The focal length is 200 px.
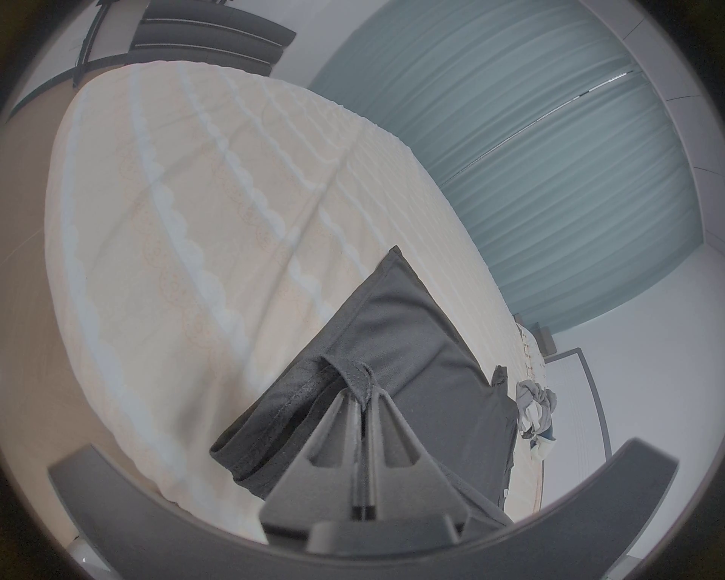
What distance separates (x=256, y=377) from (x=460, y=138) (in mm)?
1714

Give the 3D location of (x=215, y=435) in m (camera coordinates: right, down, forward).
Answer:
(-0.080, 0.079, 0.076)

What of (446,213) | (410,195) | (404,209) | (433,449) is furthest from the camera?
(446,213)

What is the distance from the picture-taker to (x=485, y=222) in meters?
1.310

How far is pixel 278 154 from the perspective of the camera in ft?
0.654

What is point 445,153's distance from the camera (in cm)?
120.8

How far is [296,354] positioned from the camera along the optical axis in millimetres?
129

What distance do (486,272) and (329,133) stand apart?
3.360ft

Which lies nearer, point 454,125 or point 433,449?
point 433,449

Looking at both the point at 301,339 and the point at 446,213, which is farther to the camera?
the point at 446,213

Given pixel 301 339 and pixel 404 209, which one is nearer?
pixel 301 339

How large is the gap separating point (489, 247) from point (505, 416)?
53.82 inches

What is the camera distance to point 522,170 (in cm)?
100.4

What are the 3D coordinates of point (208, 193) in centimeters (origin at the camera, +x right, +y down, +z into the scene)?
(-12.4, -7.8, 12.3)

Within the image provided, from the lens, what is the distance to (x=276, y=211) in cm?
16.5

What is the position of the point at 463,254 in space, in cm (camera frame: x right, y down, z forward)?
(38.0, -13.1, 67.7)

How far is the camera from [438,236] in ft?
1.701

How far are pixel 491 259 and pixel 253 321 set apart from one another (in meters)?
1.738

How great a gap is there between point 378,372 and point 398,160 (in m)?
0.728

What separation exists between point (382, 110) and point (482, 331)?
5.794 ft

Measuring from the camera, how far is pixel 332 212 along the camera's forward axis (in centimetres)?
22.4

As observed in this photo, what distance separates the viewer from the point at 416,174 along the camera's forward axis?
740 millimetres

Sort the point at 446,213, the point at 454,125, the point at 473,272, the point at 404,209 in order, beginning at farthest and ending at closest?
the point at 454,125 > the point at 446,213 > the point at 473,272 > the point at 404,209
